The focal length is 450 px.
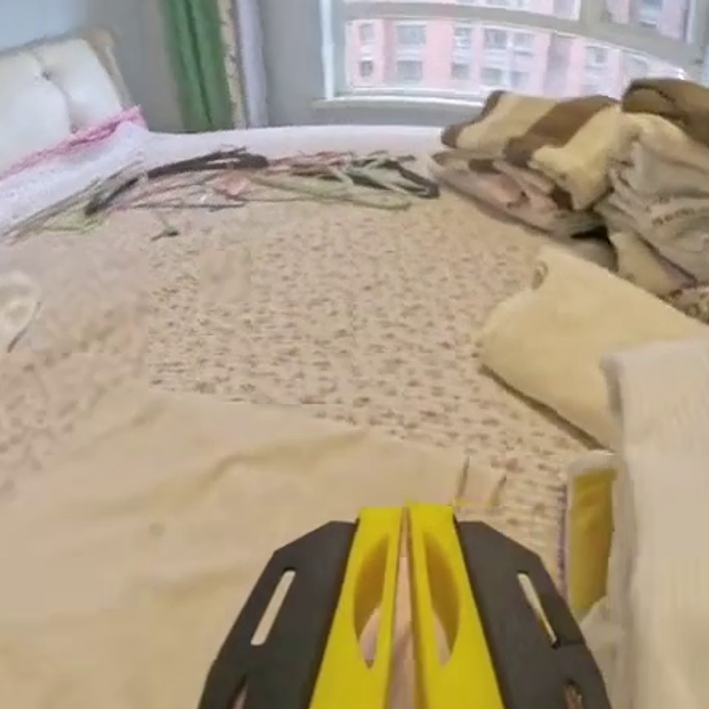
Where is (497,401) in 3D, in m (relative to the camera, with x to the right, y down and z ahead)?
(0.139, 0.041, 0.426)

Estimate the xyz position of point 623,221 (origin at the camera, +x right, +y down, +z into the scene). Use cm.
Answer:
(41.8, -24.7, 66.0)

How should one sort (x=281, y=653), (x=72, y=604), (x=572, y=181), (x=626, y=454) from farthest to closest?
1. (x=572, y=181)
2. (x=72, y=604)
3. (x=626, y=454)
4. (x=281, y=653)

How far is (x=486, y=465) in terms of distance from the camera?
0.36m

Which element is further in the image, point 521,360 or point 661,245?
point 661,245

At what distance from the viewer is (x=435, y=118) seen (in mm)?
2303

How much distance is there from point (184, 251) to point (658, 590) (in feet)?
2.84

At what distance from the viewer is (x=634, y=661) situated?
0.12 metres

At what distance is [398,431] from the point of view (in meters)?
0.40

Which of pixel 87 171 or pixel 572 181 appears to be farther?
pixel 87 171

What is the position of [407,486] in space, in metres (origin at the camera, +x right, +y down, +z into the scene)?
(0.042, 0.103, 0.345)

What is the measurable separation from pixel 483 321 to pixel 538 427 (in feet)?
0.63

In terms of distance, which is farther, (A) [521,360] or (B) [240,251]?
(B) [240,251]

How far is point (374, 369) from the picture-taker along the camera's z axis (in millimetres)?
480

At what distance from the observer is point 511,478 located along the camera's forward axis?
34.5cm

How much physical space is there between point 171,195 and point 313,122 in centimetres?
158.0

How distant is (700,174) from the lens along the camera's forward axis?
0.47 m

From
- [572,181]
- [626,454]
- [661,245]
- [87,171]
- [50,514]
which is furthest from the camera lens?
[87,171]

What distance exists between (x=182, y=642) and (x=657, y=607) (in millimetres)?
294

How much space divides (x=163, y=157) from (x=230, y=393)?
138.0cm

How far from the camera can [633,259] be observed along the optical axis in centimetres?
61.4

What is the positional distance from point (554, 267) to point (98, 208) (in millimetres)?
1166

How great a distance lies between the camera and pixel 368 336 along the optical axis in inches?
21.14
